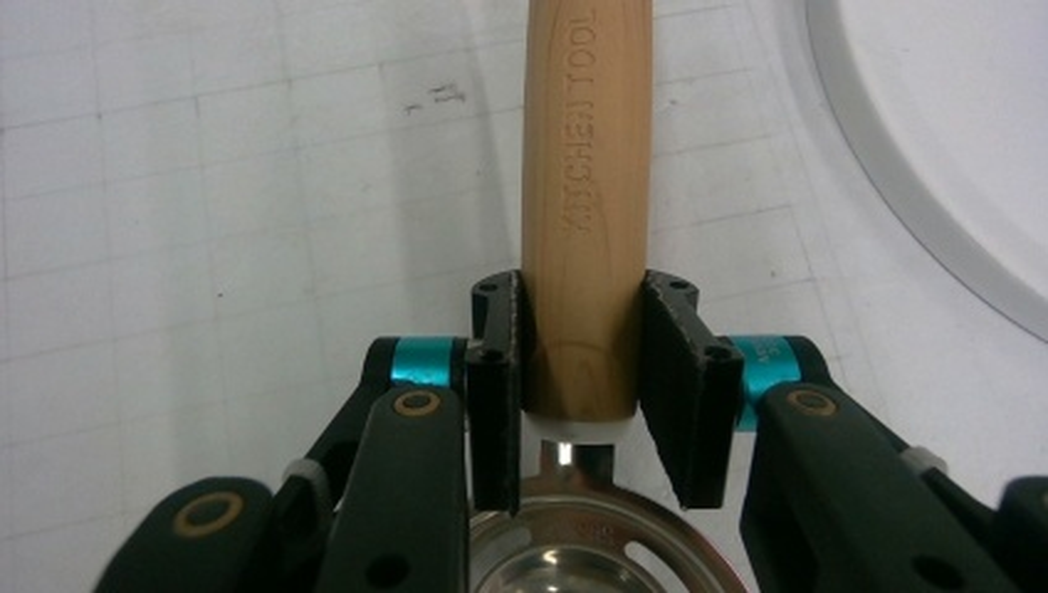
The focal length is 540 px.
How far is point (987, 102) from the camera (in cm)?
12.7
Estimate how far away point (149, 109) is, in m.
0.14
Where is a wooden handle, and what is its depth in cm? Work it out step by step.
Position in the image: (587, 90)
Edge pixels: (525, 209), (646, 212)
Apparent size = √((646 − 525)² + (212 − 209)²) = 121 px
True size ≈ 2.0 cm
Depth = focal length × true size / apparent size = 540 × 2.0 / 121 = 8.9 cm
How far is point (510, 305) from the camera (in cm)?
8.6
